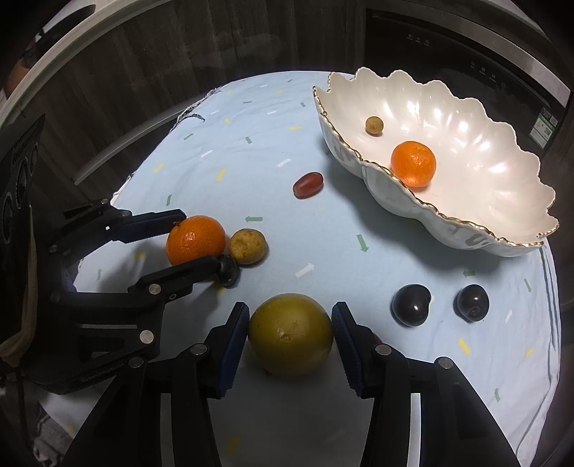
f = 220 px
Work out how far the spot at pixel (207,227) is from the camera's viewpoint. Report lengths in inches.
Looks like 5.6 inches.
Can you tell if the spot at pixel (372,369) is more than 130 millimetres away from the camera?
no
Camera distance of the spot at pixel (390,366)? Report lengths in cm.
Around 6.3 centimetres.
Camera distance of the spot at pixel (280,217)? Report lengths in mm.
Roughly 180 millimetres.
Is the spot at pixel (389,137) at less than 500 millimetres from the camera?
yes
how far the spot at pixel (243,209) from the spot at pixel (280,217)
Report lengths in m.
They're about 0.035 metres apart.
